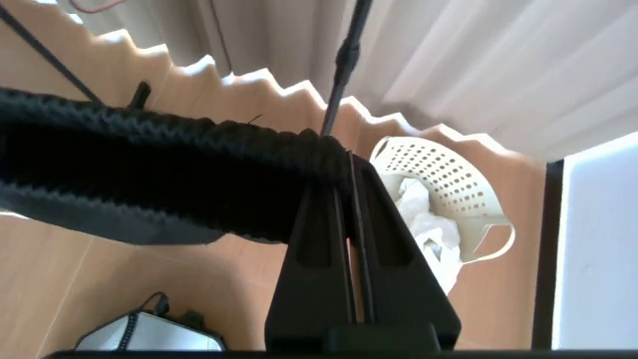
nearer item, the point at 601,23 vs the point at 16,84: The point at 601,23.
measured depth of the point at 442,102: 118cm.
the point at 603,229 z-depth: 108cm.
distance from camera to the point at 590,271: 108cm.
farther from viewpoint the point at 82,302 vs the point at 207,80: The point at 207,80.
the point at 82,302 to the point at 601,23 straight line: 169cm.
estimated 3D distance, the point at 590,271 to the point at 16,84: 223cm.
